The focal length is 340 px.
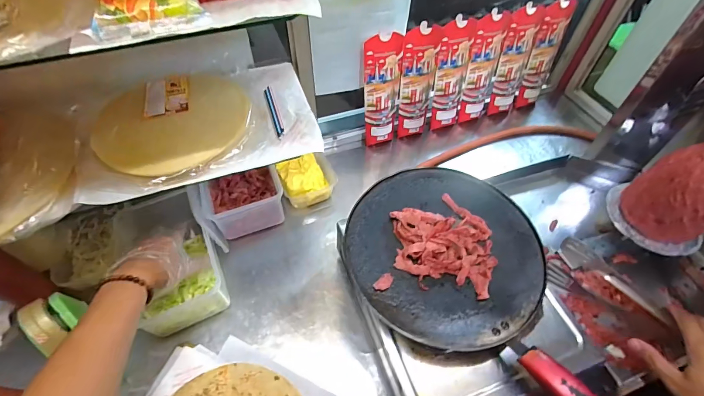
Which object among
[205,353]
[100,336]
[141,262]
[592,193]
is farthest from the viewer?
[592,193]

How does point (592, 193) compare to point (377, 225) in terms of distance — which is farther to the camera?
point (592, 193)

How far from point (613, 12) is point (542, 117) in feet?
0.934

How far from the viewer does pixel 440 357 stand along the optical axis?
473 mm

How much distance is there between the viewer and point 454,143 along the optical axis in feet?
3.237

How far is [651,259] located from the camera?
0.624m

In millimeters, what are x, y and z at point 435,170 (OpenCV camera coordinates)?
(151, -50, 624)

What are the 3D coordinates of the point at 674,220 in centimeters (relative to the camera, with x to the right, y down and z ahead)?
(48.3, 3.3, 51.6)

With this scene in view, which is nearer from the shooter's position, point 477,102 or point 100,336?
point 100,336

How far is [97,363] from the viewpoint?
36.0 centimetres

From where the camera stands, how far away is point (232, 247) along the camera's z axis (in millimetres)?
705

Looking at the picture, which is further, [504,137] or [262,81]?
[504,137]

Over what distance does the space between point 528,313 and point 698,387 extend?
0.186 m

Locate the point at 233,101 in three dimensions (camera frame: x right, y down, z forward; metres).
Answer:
(-0.191, -0.154, 0.552)

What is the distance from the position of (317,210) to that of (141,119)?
377 millimetres

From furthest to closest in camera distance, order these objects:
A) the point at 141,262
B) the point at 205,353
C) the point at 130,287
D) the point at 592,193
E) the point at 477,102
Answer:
1. the point at 477,102
2. the point at 592,193
3. the point at 205,353
4. the point at 141,262
5. the point at 130,287

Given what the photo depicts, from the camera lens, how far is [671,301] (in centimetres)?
58.1

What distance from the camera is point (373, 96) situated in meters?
0.777

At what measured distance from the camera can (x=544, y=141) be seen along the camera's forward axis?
0.909 metres

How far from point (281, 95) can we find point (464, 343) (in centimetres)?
48.6

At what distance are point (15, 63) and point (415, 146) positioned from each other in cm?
78.4

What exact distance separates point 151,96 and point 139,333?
39.8cm

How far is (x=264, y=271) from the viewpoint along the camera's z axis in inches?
26.32
